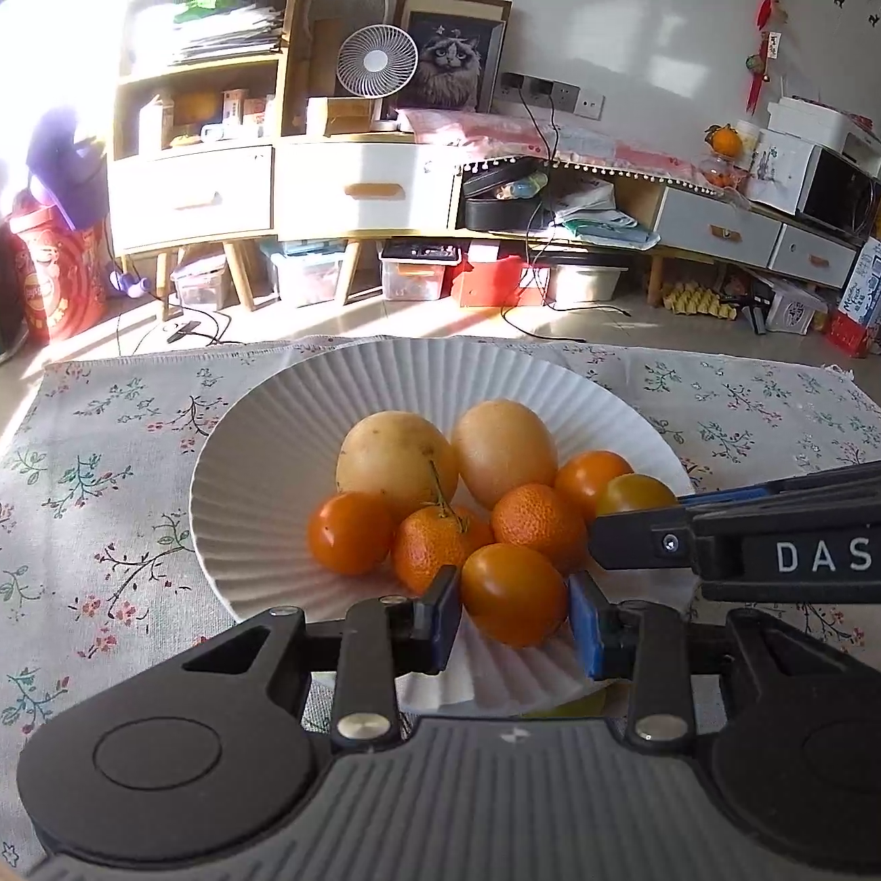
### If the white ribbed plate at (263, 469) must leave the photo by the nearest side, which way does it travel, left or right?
Left.

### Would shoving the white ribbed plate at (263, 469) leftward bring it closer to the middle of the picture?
No.

